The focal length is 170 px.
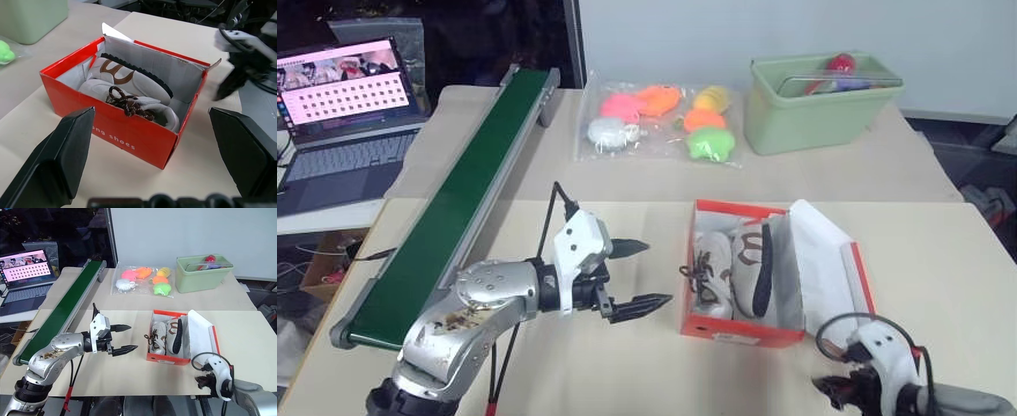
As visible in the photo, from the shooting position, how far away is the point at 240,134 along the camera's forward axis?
72 millimetres

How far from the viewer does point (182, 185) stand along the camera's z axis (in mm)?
211

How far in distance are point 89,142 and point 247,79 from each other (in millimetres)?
276

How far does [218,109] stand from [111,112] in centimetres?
12.9

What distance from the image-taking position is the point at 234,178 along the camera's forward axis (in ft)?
0.254

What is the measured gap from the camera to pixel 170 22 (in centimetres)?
62.4

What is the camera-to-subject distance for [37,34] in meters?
0.429

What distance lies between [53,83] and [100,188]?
0.470 feet

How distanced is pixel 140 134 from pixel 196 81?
13.9cm

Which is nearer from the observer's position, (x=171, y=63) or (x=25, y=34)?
(x=171, y=63)

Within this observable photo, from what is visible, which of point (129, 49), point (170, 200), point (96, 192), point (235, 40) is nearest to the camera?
point (170, 200)

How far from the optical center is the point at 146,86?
0.264 m

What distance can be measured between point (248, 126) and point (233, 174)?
24mm

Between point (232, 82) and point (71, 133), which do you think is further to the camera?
point (232, 82)

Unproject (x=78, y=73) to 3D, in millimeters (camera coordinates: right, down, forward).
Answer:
(-95, -53, 284)

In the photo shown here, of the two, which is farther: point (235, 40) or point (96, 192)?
point (235, 40)

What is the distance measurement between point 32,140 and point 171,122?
0.194 m

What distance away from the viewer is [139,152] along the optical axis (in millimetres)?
225

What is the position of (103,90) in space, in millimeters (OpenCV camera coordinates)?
(-49, -22, 251)

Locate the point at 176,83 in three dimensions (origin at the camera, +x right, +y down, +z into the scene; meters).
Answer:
(0.068, -0.038, 0.293)

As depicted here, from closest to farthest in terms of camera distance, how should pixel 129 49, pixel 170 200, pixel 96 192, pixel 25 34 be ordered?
pixel 170 200
pixel 96 192
pixel 129 49
pixel 25 34

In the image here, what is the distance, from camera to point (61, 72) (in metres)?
0.253

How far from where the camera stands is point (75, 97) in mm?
216
